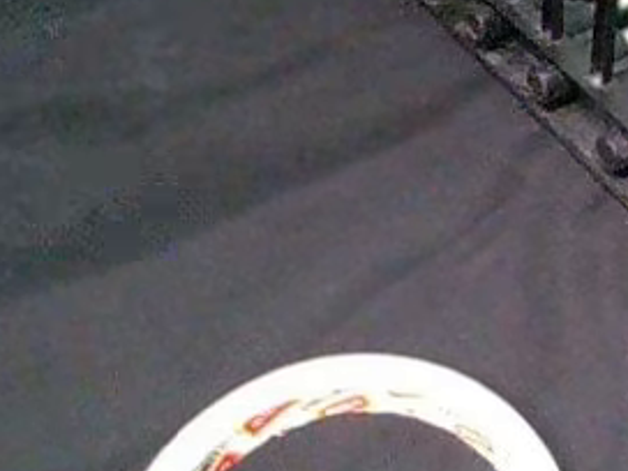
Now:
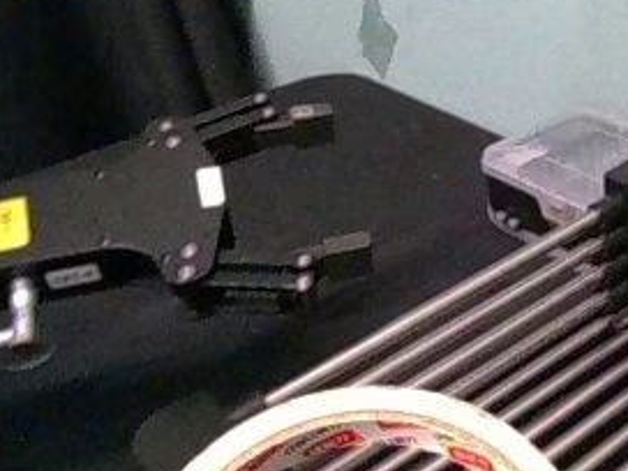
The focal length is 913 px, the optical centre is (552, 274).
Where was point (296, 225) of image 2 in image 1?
out of view
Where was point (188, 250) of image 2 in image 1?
out of view
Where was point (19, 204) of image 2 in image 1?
out of view
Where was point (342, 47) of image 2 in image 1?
out of view
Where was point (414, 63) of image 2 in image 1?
out of view
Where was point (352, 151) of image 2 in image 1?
out of view
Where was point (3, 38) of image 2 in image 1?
out of view
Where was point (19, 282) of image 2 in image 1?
out of view
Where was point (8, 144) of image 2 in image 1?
out of view
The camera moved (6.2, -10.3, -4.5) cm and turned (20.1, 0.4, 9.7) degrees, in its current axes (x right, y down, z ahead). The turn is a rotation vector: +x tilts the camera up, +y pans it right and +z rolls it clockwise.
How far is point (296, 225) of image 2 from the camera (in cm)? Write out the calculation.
Match in image 1: out of view, so can't triangulate
Depth by eye ~ 62.4 cm
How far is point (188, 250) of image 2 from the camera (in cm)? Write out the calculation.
Match in image 1: out of view, so can't triangulate
Depth by eye ~ 34.5 cm
